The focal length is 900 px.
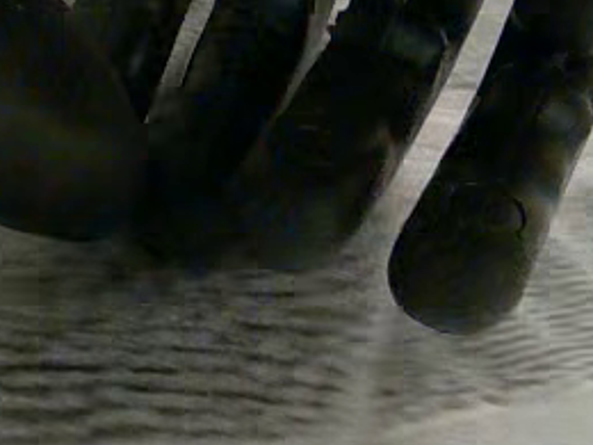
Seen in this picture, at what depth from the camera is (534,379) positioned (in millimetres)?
167

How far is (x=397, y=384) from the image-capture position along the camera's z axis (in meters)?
0.15

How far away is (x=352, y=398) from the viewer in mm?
140

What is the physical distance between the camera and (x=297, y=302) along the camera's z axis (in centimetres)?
14.7

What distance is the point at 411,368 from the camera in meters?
0.15

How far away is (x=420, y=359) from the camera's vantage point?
0.15m

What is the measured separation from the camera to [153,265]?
0.444ft

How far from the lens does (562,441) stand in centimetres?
16.2

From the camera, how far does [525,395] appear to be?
0.16 metres
